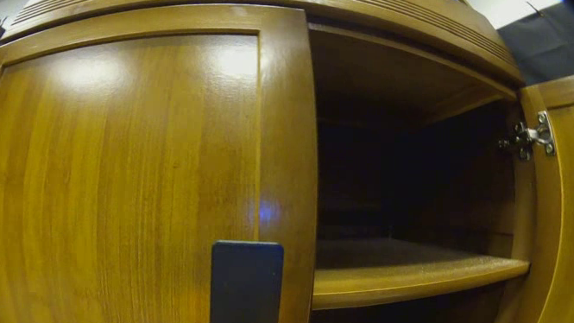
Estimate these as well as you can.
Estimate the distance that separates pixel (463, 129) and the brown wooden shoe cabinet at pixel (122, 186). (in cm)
39.3 cm
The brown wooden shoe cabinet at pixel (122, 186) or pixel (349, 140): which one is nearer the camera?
The brown wooden shoe cabinet at pixel (122, 186)
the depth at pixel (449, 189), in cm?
35.1 cm
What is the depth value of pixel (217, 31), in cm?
16.7 cm
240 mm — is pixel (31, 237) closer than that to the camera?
Yes
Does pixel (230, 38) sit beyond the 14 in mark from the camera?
No
